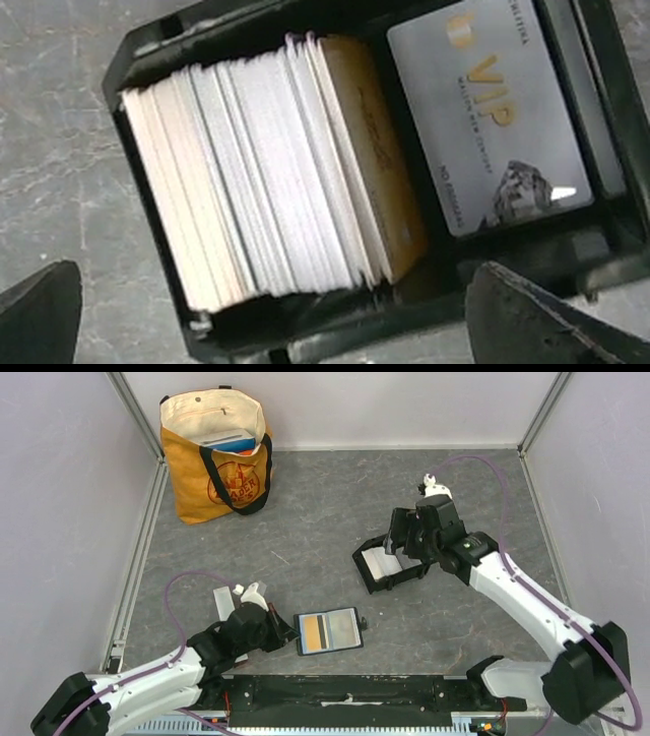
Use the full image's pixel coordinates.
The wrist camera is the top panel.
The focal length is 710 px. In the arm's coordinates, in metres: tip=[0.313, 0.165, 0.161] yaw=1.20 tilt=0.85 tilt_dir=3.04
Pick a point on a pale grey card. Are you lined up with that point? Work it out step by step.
Pale grey card: pixel (491, 112)
Going straight down, the gripper lands at: (351, 227)
Offset right in the picture ~ 0.046 m
Offset up in the picture ~ 0.040 m
Picture right, in the arm's axes = (cos(yaw), sin(yaw)) = (cos(1.20), sin(1.20)) = (0.362, 0.932)
Picture up, in the arm's axes = (-sin(yaw), cos(yaw)) = (-0.932, 0.362)
Move = offset right * picture right + offset up * picture up = 0.046 * (0.362, 0.932) + 0.040 * (-0.932, 0.362) = (-0.021, 0.057) m
New position = tip + move = (0.313, 0.165) + (-0.021, 0.057) = (0.292, 0.222) m
Distance to move = sqrt((-0.021)**2 + 0.057**2) = 0.061 m
Lined up (within 0.02 m)? 0.061 >= 0.02, so no
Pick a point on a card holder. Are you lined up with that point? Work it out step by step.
Card holder: pixel (428, 309)
Going straight down, the gripper lands at: (351, 227)
Offset right in the picture ~ 0.028 m
Offset up in the picture ~ -0.021 m
Picture right, in the arm's axes = (cos(yaw), sin(yaw)) = (cos(1.20), sin(1.20)) = (0.362, 0.932)
Picture up, in the arm's axes = (-sin(yaw), cos(yaw)) = (-0.932, 0.362)
Move = offset right * picture right + offset up * picture up = 0.028 * (0.362, 0.932) + (-0.021) * (-0.932, 0.362) = (0.030, 0.018) m
New position = tip + move = (0.313, 0.165) + (0.030, 0.018) = (0.343, 0.183) m
Distance to move = sqrt(0.030**2 + 0.018**2) = 0.035 m
Lined up (within 0.02 m)? 0.035 >= 0.02, so no
